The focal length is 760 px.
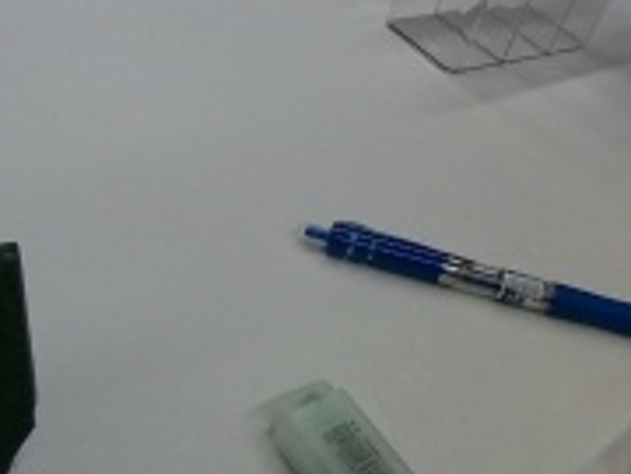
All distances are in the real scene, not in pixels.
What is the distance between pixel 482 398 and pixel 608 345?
0.064 meters

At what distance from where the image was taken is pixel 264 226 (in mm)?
287

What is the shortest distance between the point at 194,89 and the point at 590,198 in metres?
0.189

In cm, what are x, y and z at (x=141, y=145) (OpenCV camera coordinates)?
(-7.0, -3.7, 30.5)

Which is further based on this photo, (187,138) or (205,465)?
(187,138)

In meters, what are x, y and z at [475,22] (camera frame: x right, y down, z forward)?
(0.084, -0.113, 0.399)

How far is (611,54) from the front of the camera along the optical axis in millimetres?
482

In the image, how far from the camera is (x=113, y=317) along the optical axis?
9.37 inches

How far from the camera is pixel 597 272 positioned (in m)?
0.312

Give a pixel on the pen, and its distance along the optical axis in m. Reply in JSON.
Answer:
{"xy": [489, 282], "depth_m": 0.282}

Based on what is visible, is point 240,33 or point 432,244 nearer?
point 432,244

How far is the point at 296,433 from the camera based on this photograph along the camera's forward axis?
0.683ft

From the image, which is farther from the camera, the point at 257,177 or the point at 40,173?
the point at 257,177

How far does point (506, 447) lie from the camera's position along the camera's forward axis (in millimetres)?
237

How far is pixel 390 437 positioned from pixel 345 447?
29 mm

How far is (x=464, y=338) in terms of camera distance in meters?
0.267

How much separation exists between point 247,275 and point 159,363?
0.049 metres

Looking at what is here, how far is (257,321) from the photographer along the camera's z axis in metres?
0.251
